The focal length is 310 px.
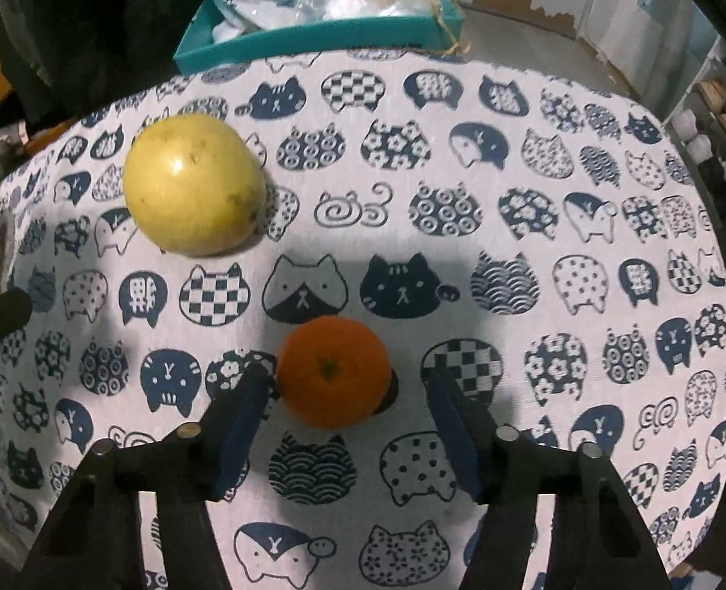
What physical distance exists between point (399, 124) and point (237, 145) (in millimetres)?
102

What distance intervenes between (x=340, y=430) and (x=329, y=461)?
16 millimetres

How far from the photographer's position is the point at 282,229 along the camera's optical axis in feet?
0.530

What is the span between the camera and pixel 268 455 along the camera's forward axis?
0.419 ft

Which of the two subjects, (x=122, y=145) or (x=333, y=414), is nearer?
(x=333, y=414)

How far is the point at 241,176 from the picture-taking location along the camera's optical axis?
12.3 cm

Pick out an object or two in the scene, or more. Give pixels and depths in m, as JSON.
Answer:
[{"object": "large yellow fruit", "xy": [193, 185], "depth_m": 0.114}, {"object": "cat-print tablecloth", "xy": [510, 279], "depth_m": 0.153}, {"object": "small orange", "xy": [333, 370], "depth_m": 0.105}]

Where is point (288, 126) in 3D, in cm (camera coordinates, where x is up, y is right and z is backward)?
(10.7, -4.6, -17.4)

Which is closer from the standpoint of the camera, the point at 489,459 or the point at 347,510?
the point at 489,459

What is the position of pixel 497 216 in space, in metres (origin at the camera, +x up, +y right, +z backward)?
(0.044, 0.077, -0.162)

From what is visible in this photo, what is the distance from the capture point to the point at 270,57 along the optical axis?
0.272 metres

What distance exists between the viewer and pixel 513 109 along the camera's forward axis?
169mm

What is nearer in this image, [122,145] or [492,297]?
[492,297]

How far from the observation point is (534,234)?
0.521 feet

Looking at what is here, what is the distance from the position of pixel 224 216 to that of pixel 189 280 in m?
0.049

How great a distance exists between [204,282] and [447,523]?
174 mm

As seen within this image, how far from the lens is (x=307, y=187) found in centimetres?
16.8

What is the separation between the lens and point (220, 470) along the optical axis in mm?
62
